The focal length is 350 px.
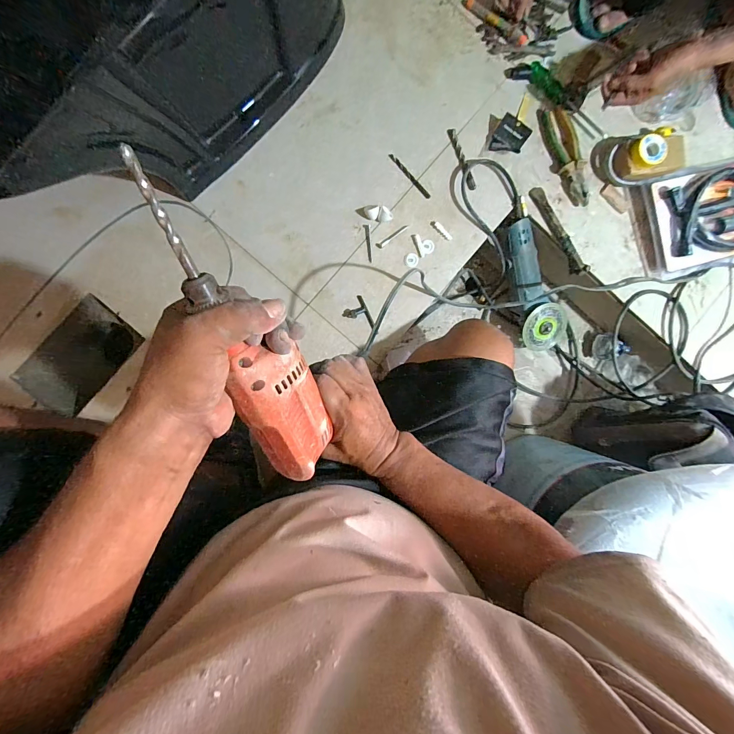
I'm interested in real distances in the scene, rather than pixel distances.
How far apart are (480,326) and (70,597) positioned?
0.54 metres

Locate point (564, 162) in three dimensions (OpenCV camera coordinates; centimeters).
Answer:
(36.8, -38.1, 63.8)

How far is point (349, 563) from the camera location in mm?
298

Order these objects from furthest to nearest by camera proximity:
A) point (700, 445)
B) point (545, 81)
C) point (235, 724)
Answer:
point (545, 81), point (700, 445), point (235, 724)

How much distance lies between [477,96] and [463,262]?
309 mm

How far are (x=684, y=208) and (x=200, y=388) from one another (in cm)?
85.2

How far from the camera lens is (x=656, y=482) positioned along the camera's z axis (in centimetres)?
41.7

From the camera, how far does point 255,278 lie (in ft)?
2.08

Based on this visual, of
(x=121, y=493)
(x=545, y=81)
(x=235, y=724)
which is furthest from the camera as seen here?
(x=545, y=81)

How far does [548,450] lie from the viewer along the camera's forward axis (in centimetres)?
70.3

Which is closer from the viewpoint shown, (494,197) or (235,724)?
(235,724)

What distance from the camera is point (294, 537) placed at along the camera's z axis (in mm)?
301

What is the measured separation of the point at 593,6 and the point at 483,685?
3.325ft

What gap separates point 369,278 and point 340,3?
0.47m

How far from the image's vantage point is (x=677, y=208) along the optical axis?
632mm

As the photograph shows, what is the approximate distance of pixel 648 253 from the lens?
26.26 inches

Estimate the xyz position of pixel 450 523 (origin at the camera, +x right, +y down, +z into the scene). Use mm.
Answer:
(88, 163, 376)

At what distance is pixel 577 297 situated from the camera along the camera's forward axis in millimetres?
795

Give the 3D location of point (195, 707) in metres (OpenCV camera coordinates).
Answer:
(-0.082, 0.162, 0.178)

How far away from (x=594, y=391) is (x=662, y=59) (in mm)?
589

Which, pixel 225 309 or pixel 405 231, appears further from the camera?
pixel 405 231

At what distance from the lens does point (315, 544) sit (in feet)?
0.98

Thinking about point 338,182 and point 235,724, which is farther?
point 338,182
